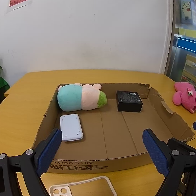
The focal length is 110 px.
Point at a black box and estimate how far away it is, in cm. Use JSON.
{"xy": [128, 101], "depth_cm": 43.1}
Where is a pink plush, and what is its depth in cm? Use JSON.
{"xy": [187, 99], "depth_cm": 46.8}
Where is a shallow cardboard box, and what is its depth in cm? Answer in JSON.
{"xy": [86, 166], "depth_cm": 19.5}
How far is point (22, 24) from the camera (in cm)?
57.8
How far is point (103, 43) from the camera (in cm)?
82.1
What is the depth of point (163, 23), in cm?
75.4
